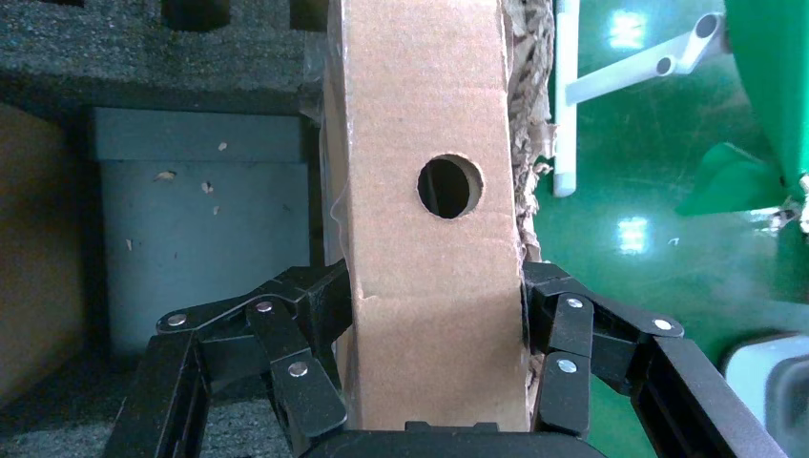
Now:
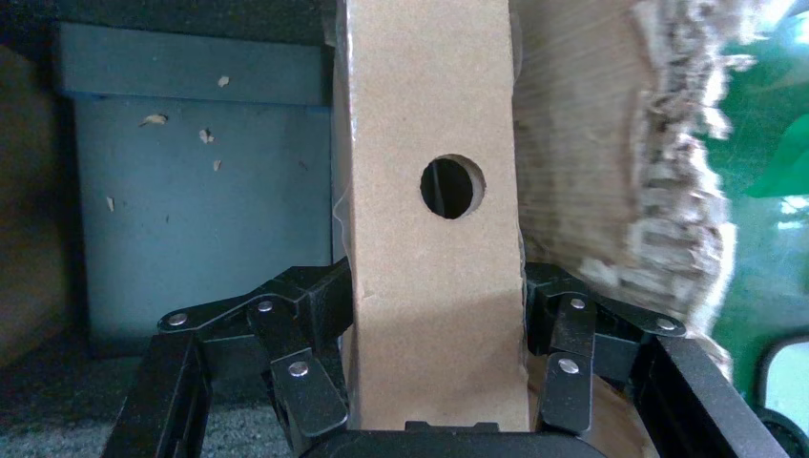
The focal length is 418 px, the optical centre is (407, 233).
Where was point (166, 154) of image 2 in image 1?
[175, 203]
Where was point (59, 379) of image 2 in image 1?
[89, 388]
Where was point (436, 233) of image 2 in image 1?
moved
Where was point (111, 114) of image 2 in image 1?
[131, 173]
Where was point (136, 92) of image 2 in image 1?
[152, 156]
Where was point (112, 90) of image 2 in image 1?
[133, 155]
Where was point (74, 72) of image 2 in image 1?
[104, 143]
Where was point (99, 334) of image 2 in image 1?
[119, 351]
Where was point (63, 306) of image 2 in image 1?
[88, 329]
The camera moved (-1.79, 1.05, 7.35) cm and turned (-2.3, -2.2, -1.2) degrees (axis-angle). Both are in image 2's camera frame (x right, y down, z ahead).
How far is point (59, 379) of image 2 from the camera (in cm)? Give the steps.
In image 1: (89, 388)
Lens distortion: small
Without the rotation = (89, 388) rotated by (2.3, 2.2, 1.2) degrees = (115, 359)
Parallax in x = 115 − 59 = 56 px
Pixels from centre = 115 − 407 = -292 px
Depth = (focal length × move right − pixels from centre × move ahead) / parallax = (418 × (-1.79) − (-292) × 7.35) / 56 = (-748.22 − (-2146.2)) / 56 = 1397.98 / 56 = 25.0 cm
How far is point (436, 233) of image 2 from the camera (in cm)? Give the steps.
In image 1: it moved, so can't triangulate
Depth by eye ≈ 12.0 cm
